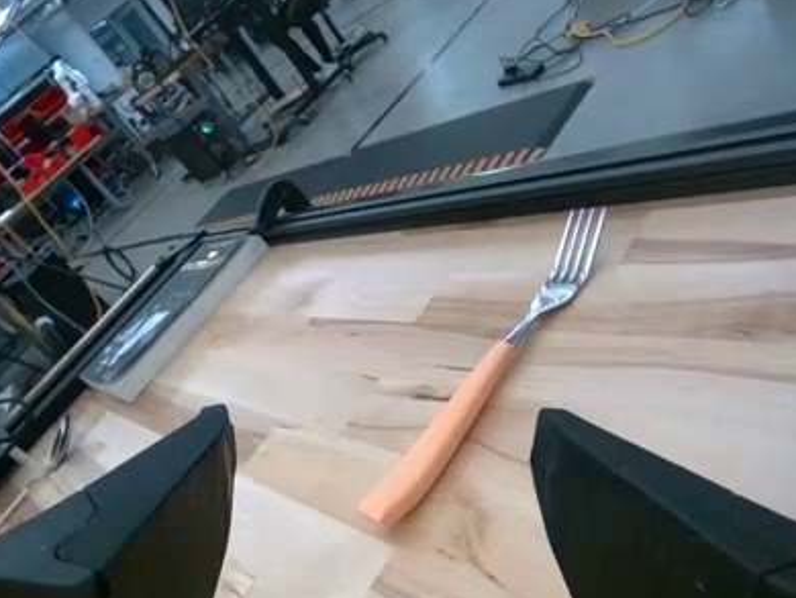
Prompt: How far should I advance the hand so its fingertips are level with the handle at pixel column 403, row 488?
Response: The handle at pixel column 403, row 488 is 16 cm ahead.

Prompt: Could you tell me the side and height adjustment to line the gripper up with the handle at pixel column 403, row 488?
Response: 2 cm right and 12 cm down, roughly.

